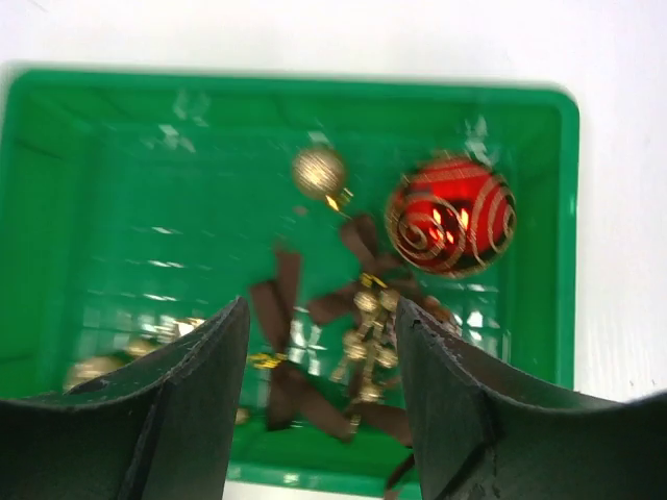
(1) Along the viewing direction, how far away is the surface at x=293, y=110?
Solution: about 279 mm
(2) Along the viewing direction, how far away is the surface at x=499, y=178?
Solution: about 233 mm
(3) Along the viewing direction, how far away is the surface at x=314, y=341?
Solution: about 291 mm
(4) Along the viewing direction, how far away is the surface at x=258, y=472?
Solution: about 234 mm
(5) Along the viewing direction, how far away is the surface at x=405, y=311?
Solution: about 132 mm
